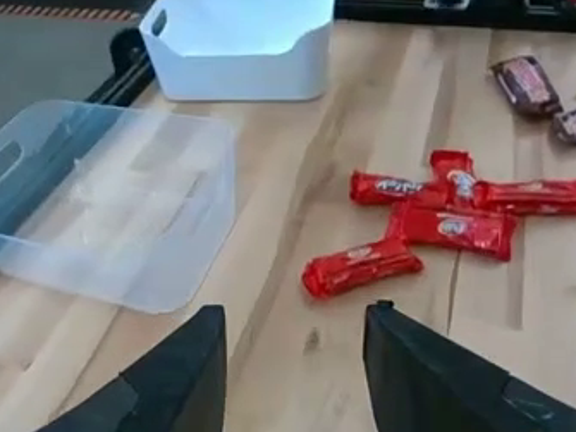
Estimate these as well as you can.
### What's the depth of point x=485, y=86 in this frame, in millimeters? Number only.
589

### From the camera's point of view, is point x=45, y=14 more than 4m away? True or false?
false

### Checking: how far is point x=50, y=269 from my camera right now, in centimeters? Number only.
39.9

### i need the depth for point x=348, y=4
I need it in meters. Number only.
0.719

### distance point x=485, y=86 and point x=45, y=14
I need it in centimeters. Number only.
308.5

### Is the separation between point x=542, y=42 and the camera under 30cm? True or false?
false

